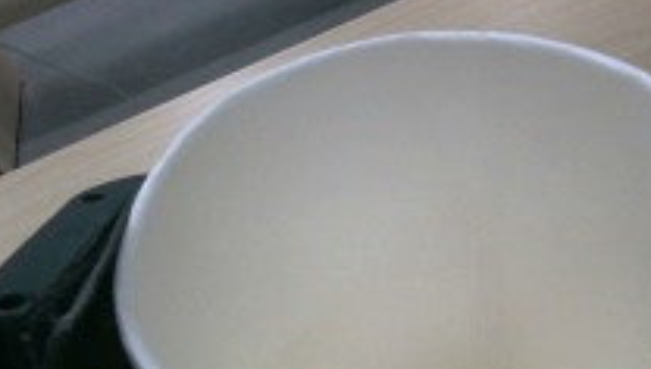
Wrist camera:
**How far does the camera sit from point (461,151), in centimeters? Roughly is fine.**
10 centimeters

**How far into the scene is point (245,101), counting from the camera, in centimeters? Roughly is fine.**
9 centimeters

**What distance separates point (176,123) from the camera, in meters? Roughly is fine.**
0.30 meters

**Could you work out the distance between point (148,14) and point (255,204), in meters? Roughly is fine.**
2.08 meters

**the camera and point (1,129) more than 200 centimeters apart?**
nope

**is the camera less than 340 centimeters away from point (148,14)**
yep

